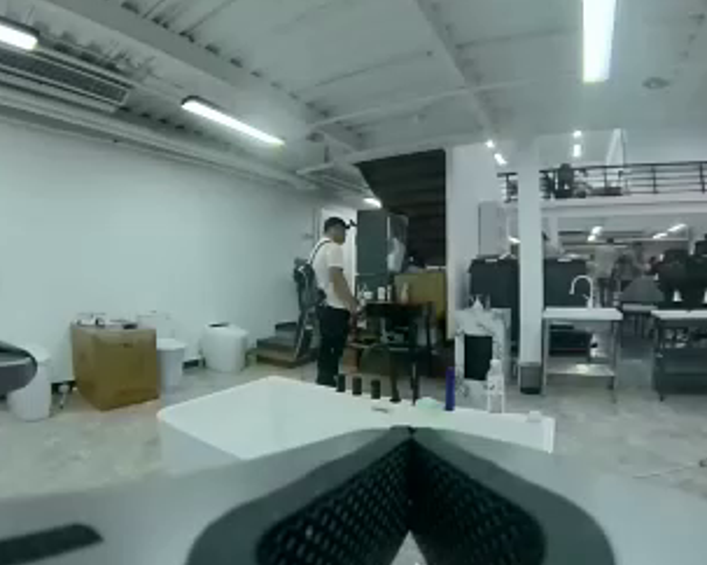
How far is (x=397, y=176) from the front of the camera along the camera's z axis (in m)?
4.444

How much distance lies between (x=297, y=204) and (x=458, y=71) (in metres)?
3.658

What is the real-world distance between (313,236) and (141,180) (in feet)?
9.244

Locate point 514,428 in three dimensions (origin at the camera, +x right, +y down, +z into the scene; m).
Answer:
(0.599, 0.573, 1.212)

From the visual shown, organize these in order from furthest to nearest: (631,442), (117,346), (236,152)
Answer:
(236,152)
(117,346)
(631,442)

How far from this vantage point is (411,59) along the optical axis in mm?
2424

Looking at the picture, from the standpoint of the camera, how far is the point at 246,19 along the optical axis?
2046mm

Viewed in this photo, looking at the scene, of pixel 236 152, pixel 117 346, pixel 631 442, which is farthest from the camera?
pixel 236 152

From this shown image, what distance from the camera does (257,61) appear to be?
2575 millimetres

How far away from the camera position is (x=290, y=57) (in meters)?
2.505

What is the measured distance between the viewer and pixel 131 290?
3530 mm

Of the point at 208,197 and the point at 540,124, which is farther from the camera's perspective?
the point at 208,197

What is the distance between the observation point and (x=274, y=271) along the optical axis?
5.142 m

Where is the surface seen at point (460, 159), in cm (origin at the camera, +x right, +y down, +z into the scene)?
(125.6, -147.2, 391.7)

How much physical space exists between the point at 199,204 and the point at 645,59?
15.578ft

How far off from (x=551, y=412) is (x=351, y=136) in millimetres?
3532

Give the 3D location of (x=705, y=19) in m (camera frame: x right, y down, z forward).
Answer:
(2.130, -1.653, 1.176)

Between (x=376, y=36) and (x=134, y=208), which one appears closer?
(x=376, y=36)

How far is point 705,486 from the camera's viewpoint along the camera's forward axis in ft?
3.703

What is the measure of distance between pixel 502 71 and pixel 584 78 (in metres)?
0.762

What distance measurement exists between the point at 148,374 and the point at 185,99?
7.679 ft

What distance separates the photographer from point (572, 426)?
2.165m
